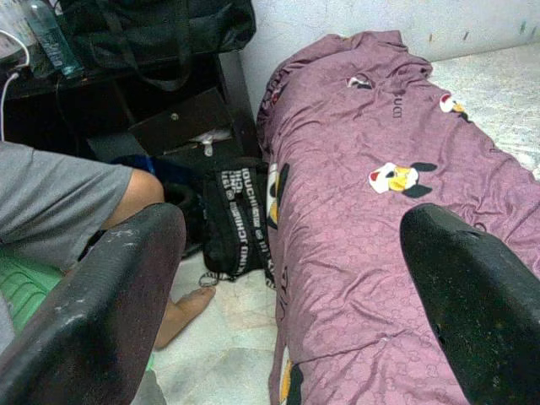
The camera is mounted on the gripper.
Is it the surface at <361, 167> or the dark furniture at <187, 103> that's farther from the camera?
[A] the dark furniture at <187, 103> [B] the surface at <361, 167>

A

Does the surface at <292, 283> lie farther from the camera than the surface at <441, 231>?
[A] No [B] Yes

B

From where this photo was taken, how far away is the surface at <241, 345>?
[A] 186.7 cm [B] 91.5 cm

B

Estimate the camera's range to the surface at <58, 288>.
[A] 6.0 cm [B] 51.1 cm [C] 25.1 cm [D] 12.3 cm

A

